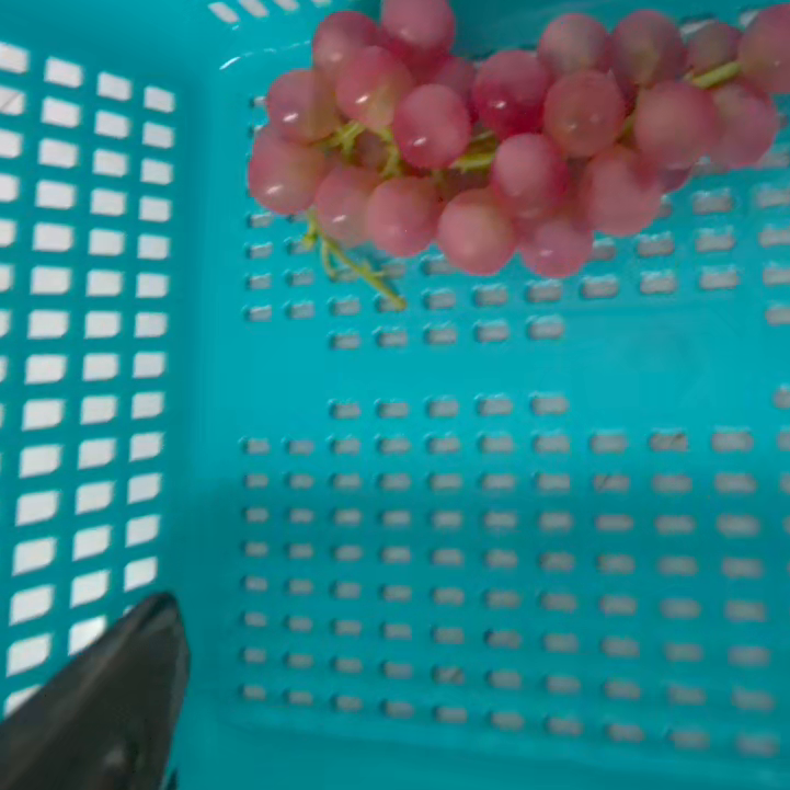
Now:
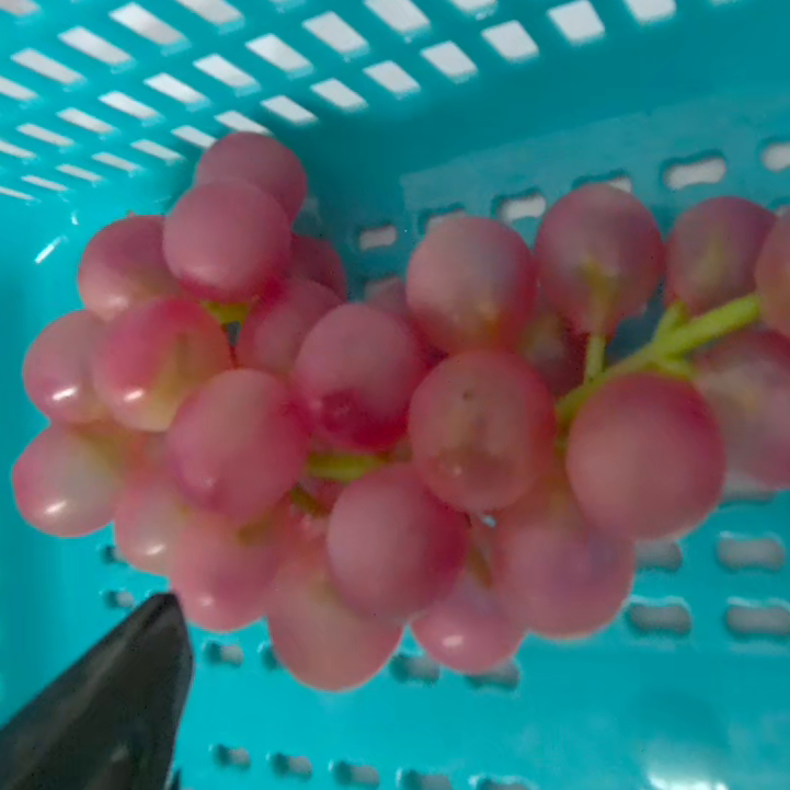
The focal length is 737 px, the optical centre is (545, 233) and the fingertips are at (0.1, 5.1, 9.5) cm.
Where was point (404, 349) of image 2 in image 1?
[539, 71]
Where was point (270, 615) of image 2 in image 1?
[434, 238]
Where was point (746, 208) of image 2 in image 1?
[729, 28]
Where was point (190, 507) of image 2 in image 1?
[391, 171]
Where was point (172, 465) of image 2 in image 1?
[381, 145]
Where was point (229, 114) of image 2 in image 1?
out of view
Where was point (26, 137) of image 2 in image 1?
out of view
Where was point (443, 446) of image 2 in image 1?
[565, 114]
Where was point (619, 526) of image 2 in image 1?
[663, 153]
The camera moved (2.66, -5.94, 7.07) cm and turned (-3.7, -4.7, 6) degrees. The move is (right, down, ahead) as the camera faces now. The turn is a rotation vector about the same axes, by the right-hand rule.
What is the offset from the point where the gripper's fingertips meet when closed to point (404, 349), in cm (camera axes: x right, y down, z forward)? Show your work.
In image 1: (539, 71)
Lens distortion: small, but non-square pixels can throw off triangulation
Estimated depth ≈ 10.0 cm
Right of the camera = (x − centre x) × depth / focal length = (404 − 545) × 10.0 / 737 = -1.9 cm
Down from the camera = (y − centre y) × depth / focal length = (349 − 233) × 10.0 / 737 = 1.6 cm
From the fingertips = (right, down, depth) − fingertips = (-1.9, 1.6, 10.0) − (0.1, 5.1, 9.5) = (-2.0, -3.5, 0.5) cm
Is that point where the fingertips would close? no
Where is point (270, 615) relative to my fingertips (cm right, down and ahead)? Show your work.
In image 1: (434, 238)
Lens distortion: small
Corrected for the turn = (434, 238) rotated by (3.7, 4.7, -6) degrees = (494, 199)
Shift in y = 199 − 615 = -416 px
Pixels from centre = 199 − 233 = -34 px
Depth = (focal length × move down − pixels from centre × move ahead) / shift = (737 × (-5.94) − (-34) × 7.07) / (-416) = (-4377.78 − (-240.38)) / (-416) = -4137.4 / (-416) = 9.9 cm
Right of the camera ≈ -3.7 cm
Down from the camera ≈ 4.8 cm
From the fingertips = (right, down, depth) − fingertips = (-3.7, 4.8, 9.9) − (0.1, 5.1, 9.5) = (-3.8, -0.3, 0.4) cm
Is that point where the fingertips would close? maybe
